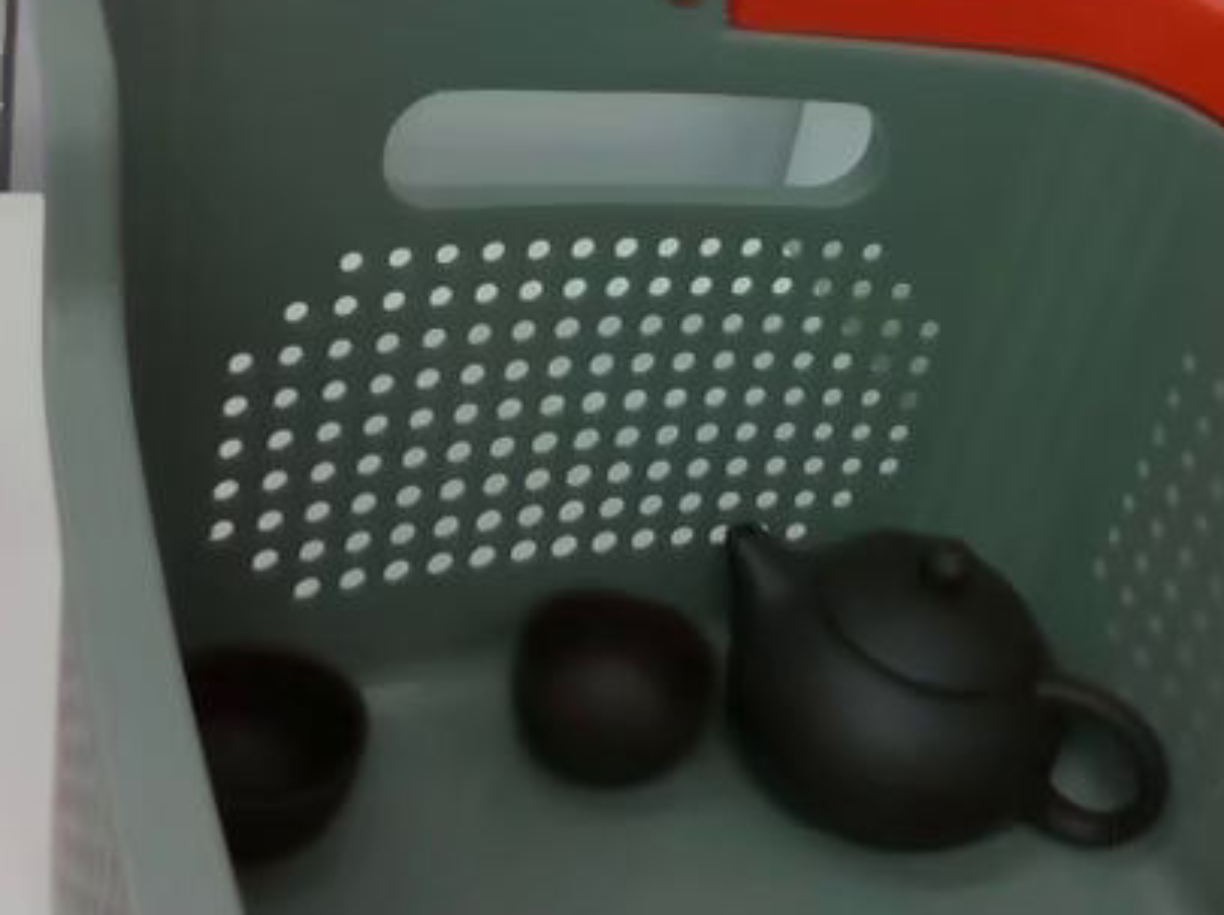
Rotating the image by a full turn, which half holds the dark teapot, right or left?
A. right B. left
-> A
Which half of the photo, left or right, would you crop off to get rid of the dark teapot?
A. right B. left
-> A
